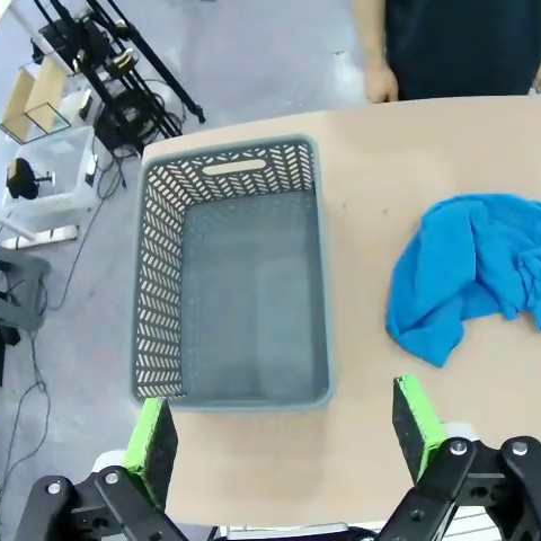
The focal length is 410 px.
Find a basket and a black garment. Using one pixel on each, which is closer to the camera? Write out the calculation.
Basket: at (231, 333), depth ≈ 53.5 cm
Black garment: at (450, 47), depth ≈ 60.3 cm
Comparison: 53.5 < 60.3
Closer: basket
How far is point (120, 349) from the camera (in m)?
1.496
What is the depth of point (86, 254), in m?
1.642
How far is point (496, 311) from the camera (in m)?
0.482
